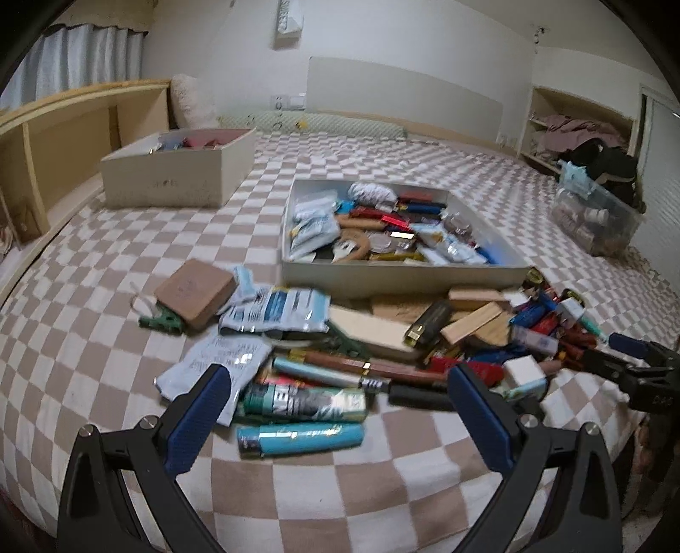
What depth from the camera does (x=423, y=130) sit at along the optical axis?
1.190 m

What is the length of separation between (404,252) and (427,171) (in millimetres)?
550

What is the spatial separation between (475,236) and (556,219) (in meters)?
0.516

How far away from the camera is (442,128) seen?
1181 mm

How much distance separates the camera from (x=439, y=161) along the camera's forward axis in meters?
0.865

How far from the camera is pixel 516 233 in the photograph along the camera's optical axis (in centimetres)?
47.1

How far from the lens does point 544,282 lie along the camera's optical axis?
31.5cm

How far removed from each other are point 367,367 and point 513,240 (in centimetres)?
44.2

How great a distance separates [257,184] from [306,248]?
328 mm

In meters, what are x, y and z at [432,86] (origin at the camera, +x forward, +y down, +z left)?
(1.008, -1.094, -0.502)

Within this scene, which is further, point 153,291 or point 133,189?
point 133,189

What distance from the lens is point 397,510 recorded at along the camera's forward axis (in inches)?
4.64

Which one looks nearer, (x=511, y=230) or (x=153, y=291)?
(x=153, y=291)

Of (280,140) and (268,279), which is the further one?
(280,140)

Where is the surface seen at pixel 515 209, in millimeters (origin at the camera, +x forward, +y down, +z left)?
(595, -236, -506)

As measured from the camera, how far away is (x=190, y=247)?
0.316m

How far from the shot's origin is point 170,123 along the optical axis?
0.728 m
